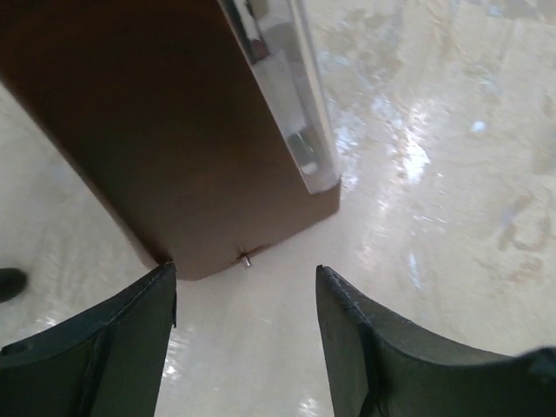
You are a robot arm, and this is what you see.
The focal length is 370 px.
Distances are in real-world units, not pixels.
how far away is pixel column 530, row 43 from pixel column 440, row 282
16.6 centimeters
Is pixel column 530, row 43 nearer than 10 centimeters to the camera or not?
nope
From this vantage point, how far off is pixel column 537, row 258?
24.7 centimeters
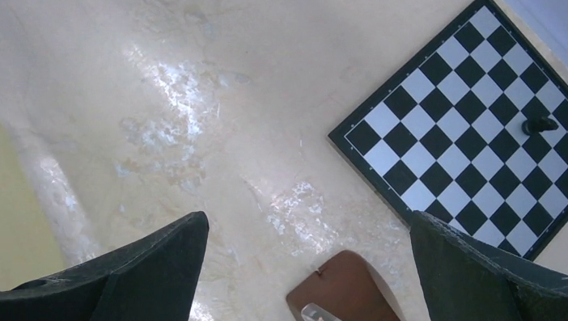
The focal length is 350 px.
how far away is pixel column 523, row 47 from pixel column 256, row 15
38.4 centimeters
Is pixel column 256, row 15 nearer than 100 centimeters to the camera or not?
yep
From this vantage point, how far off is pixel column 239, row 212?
45.0 centimeters
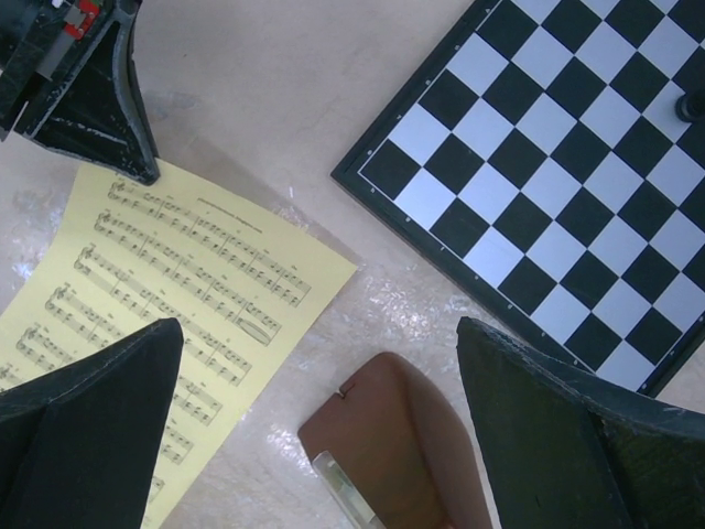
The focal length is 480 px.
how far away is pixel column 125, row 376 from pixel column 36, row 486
3.4 centimeters
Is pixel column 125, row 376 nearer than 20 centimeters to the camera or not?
yep
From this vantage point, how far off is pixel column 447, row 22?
39.7 centimeters
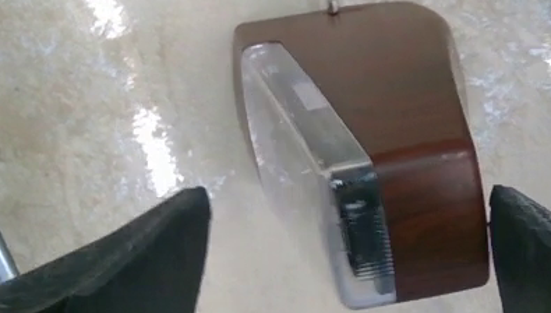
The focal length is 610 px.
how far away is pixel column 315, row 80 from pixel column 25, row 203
22.8 centimeters
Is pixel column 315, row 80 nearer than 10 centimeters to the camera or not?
nope
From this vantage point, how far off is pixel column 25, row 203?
36.1 centimeters
